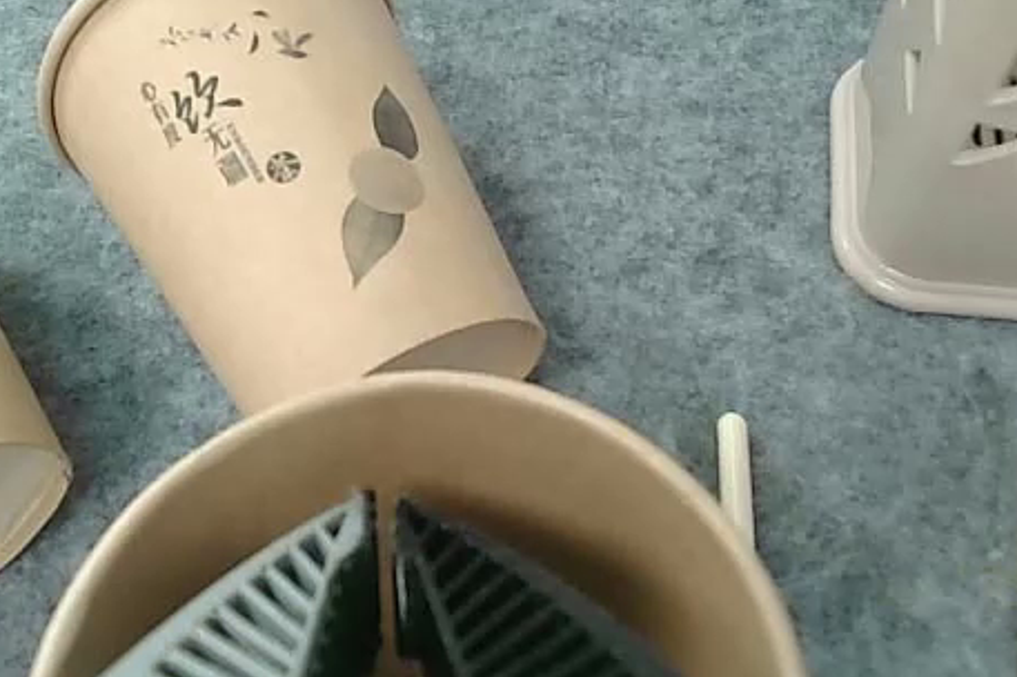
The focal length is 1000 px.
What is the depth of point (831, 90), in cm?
24.8
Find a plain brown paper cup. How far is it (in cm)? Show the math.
Location: (241, 103)
Opposite edges: (137, 249), (437, 113)
Size in the image = √((437 − 137)² + (249 − 113)²) = 329 px
True size ≈ 5.9 cm
Distance = focal length × true size ÷ size in the image = 1000 × 5.9 ÷ 329 = 17.9 cm
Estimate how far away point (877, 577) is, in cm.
19.0
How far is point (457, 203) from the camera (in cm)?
17.4
